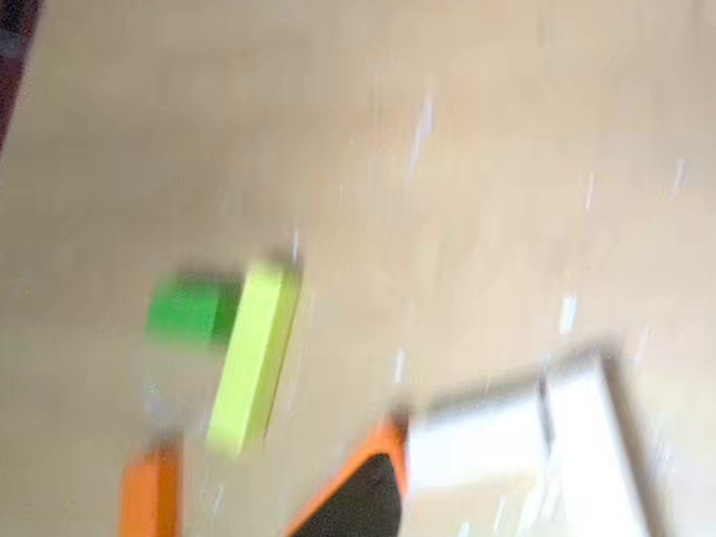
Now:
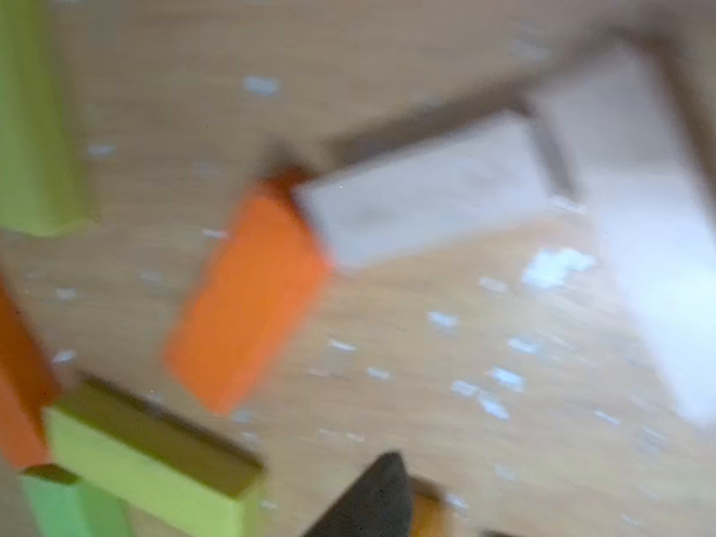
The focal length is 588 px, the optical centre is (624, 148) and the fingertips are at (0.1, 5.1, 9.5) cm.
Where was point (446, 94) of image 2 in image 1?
[498, 381]
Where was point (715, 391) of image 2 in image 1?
out of view
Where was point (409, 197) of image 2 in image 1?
[466, 445]
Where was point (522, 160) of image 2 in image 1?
[530, 427]
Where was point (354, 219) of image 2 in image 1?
[430, 458]
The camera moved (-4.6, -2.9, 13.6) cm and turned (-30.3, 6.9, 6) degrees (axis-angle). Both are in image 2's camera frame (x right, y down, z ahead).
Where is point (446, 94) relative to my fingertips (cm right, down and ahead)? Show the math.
Match in image 1: (498, 381)
Lens distortion: small, but non-square pixels can throw off triangulation
Depth ≈ 16.0 cm
Right of the camera = (x - centre x) × depth / focal length = (446 - 624) × 16.0 / 588 = -4.8 cm
Down from the camera = (y - centre y) × depth / focal length = (94 - 148) × 16.0 / 588 = -1.5 cm
Offset = (right, down, depth) - fingertips = (-4.8, -1.5, 16.0) - (0.1, 5.1, 9.5) = (-4.9, -6.6, 6.5) cm
Would closing now pinch that exact spot? no
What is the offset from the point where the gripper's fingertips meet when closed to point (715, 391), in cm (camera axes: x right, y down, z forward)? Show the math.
Match in image 1: out of view, so can't triangulate
Depth ≈ 15.1 cm
Right of the camera ≈ 2.3 cm
Down from the camera ≈ 5.8 cm
Offset = (right, down, depth) - fingertips = (2.3, 5.8, 15.1) - (0.1, 5.1, 9.5) = (2.2, 0.7, 5.6) cm
Would closing now pinch that exact spot? no
